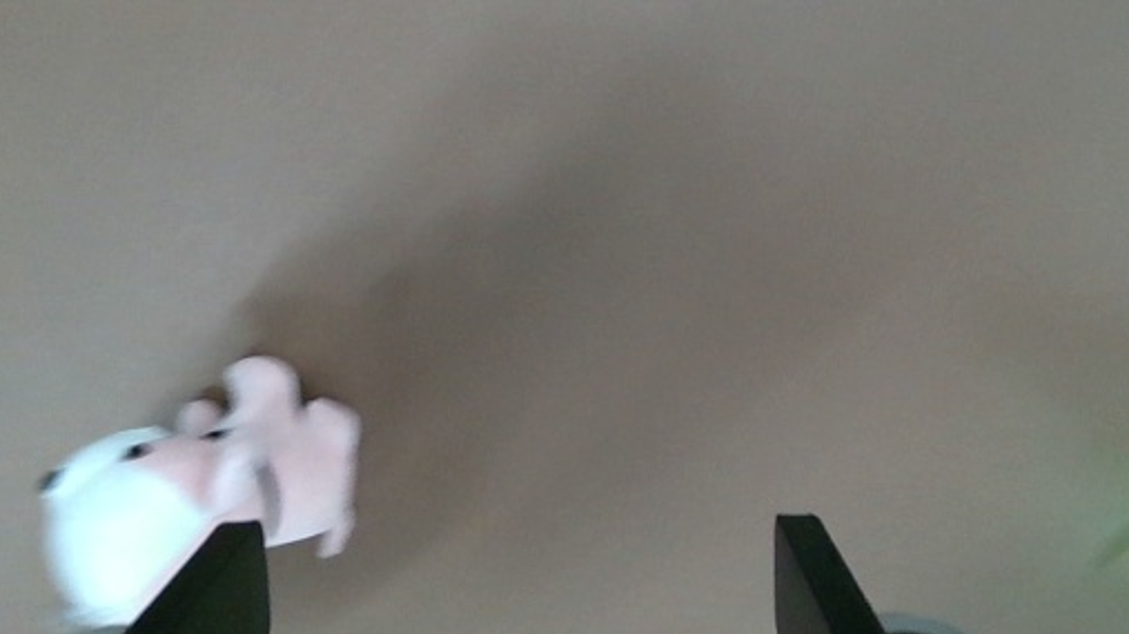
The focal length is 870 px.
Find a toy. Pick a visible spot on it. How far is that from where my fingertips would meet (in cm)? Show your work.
Where the fingertips would meet: pixel (520, 530), depth ~ 16.4 cm
Toy: pixel (139, 497), depth ~ 43.7 cm
Forward = object depth - fingertip depth = 43.7 - 16.4 = 27.3 cm
Right of the fingertips ~ -21.3 cm
Down from the fingertips ~ 8.4 cm
Total distance = sqrt(forward**2 + right**2 + down**2) = sqrt(27.3**2 + (-21.3)**2 + 8.4**2) = 35.6 cm
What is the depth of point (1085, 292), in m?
0.565
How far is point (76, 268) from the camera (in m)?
0.555
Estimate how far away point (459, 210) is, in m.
0.544
